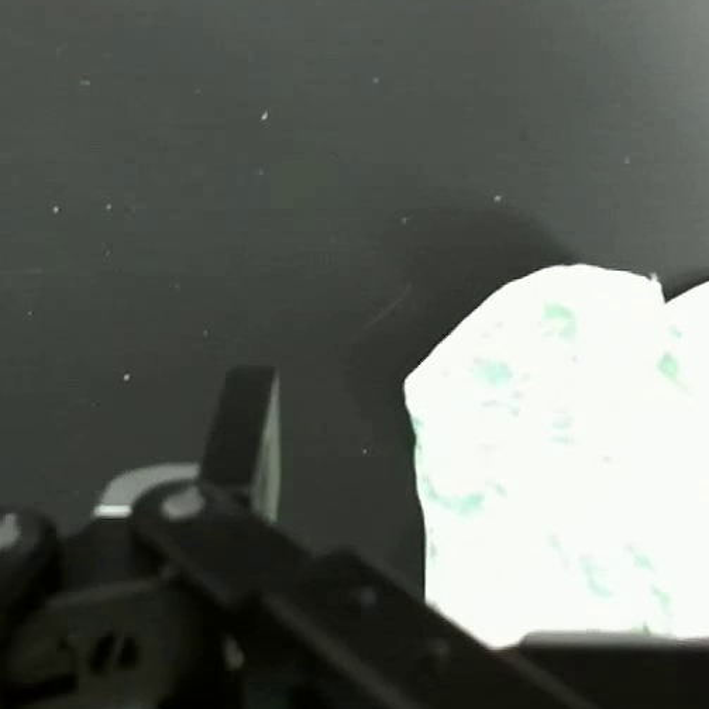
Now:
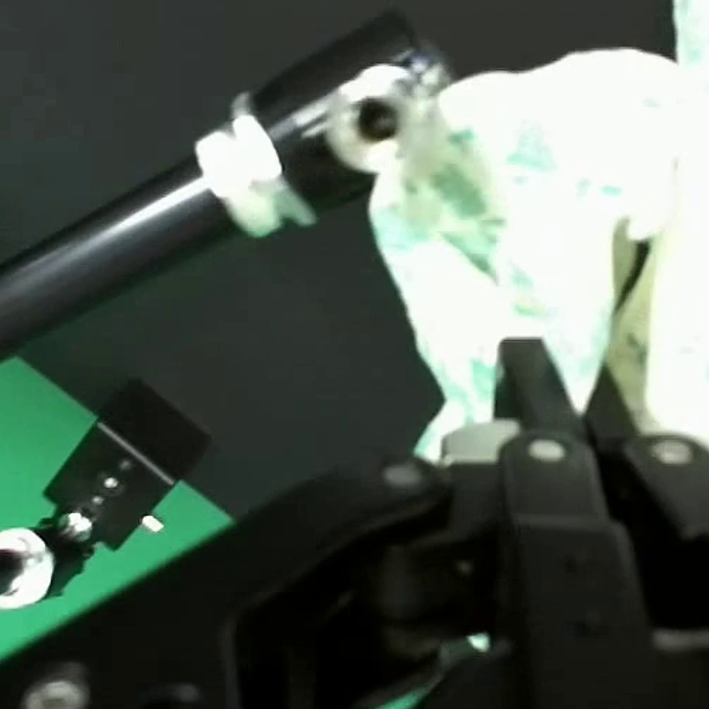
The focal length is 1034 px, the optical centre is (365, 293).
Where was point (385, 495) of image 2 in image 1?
on the gripper
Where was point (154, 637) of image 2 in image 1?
on the gripper
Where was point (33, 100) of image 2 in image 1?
out of view
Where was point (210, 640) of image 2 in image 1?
on the gripper
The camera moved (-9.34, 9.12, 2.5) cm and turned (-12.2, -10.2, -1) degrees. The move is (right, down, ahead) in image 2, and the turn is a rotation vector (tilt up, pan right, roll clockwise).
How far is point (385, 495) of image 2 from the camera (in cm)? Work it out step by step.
Match in image 1: it moves with the camera, so can't triangulate
Depth by eye ≈ 11.5 cm
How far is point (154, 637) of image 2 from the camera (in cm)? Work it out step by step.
Match in image 1: it moves with the camera, so can't triangulate
Depth by eye ≈ 9.2 cm
